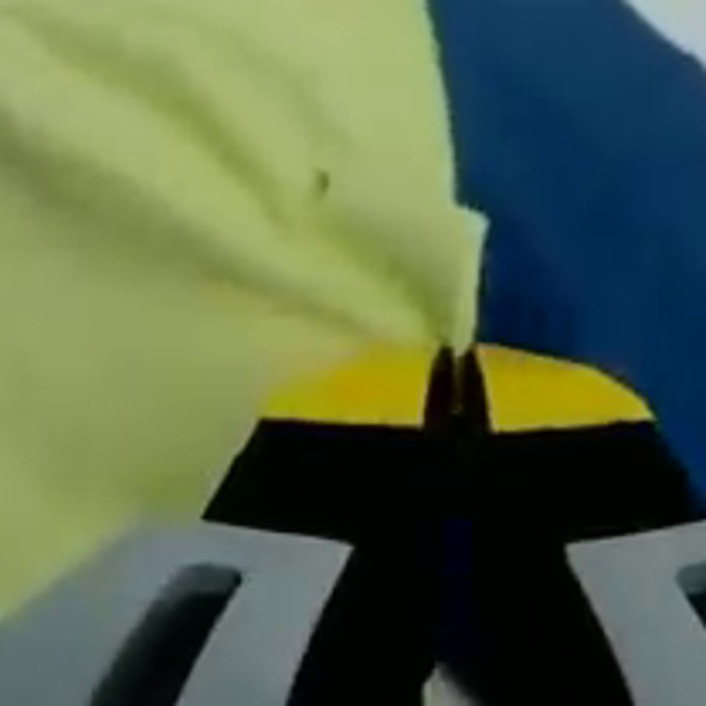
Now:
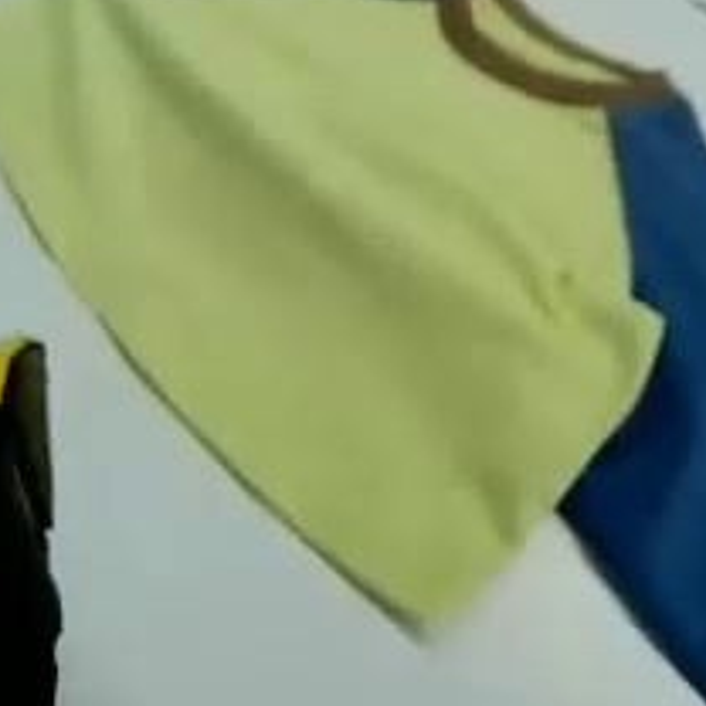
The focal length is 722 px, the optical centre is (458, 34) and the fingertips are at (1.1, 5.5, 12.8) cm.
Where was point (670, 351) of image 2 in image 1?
[513, 259]
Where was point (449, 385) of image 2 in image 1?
[172, 360]
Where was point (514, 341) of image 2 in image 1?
[243, 278]
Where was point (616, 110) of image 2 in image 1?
out of view
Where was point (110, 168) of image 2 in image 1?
out of view
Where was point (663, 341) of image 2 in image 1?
[489, 252]
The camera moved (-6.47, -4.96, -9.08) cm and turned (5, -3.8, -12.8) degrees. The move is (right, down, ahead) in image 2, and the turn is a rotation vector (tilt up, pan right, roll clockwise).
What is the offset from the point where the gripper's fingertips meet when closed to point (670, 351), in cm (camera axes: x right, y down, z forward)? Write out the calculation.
Match in image 1: (513, 259)
Lens distortion: too large to triangulate
Estimated depth ≈ 23.4 cm
Right of the camera ≈ 7.6 cm
Down from the camera ≈ 11.4 cm
Offset = (right, down, depth) - fingertips = (7.6, 11.4, 23.4) - (1.1, 5.5, 12.8) = (6.5, 5.9, 10.6) cm
Between the fingers? no
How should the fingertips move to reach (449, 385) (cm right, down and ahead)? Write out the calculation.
Match in image 1: (172, 360)
Lens distortion: too large to triangulate
Estimated depth ≈ 20.8 cm
Right of the camera ≈ -0.3 cm
Down from the camera ≈ 11.1 cm
Offset = (right, down, depth) - fingertips = (-0.3, 11.1, 20.8) - (1.1, 5.5, 12.8) = (-1.4, 5.6, 8.0) cm
Between the fingers? no
